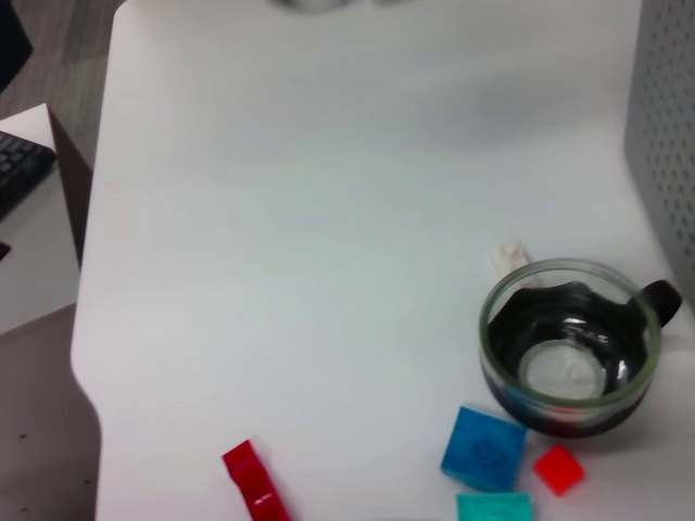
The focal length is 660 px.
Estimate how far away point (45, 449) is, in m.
0.826
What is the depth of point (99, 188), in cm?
47.2
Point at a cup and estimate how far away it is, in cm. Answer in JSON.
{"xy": [570, 331], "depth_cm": 32.9}
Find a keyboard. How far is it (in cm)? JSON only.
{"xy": [27, 162], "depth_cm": 80.3}
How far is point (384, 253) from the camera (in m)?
0.389
